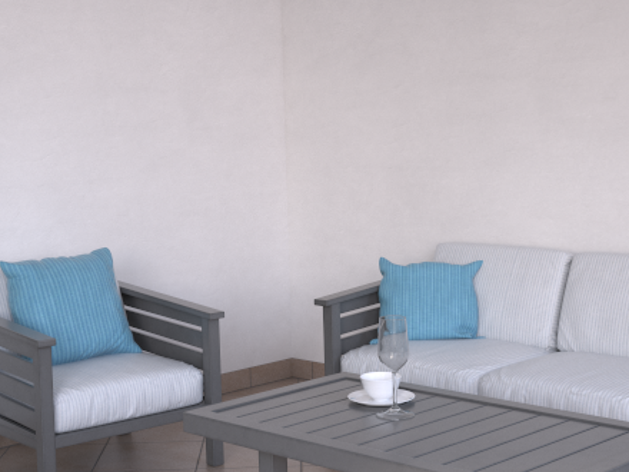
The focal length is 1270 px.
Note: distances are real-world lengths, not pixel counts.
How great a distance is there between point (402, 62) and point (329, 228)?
917mm

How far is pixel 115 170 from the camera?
5548 millimetres

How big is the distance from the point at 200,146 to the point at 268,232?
607 millimetres

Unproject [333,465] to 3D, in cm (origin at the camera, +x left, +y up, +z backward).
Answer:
(-5, -60, -336)

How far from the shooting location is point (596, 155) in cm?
509

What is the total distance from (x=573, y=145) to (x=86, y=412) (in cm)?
220

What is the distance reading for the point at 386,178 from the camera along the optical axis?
231 inches

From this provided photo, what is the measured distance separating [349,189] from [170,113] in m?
0.93

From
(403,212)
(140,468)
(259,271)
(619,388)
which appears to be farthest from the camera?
(259,271)

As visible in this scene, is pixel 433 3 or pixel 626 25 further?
pixel 433 3

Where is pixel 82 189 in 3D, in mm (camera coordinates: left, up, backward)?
(1002, 201, -5428)

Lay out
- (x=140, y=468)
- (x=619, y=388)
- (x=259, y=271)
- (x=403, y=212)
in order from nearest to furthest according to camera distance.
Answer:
(x=619, y=388) < (x=140, y=468) < (x=403, y=212) < (x=259, y=271)

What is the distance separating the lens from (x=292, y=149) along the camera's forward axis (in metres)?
6.27

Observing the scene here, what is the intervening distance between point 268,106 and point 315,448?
3051mm

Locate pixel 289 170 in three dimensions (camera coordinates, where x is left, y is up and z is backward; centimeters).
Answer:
(13, 32, -630)

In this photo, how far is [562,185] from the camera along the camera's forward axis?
17.1 feet

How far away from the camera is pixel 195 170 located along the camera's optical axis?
19.3 feet

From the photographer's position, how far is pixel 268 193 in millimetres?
6230

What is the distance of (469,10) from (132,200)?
5.57 feet

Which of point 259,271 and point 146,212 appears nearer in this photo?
point 146,212

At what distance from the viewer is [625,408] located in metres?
4.19

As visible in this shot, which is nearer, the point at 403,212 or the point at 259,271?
the point at 403,212

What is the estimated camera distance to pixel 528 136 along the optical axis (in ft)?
17.4
